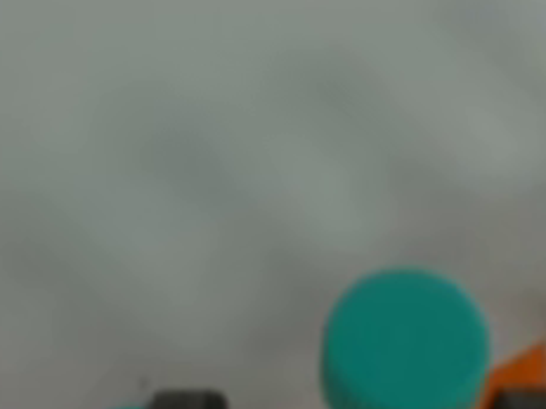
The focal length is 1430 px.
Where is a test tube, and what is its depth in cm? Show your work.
Location: (407, 336)
Edge pixels: (326, 325), (482, 380)
Span in the image = sqrt((482 - 326)^2 + (380 - 325)^2) = 165 px
True span: about 2.0 cm
Distance from the camera = focal length * true span / span in the image = 1430 * 2.0 / 165 = 17.3 cm
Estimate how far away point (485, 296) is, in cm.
32.2
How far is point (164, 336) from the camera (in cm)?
31.7
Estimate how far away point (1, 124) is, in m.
0.35
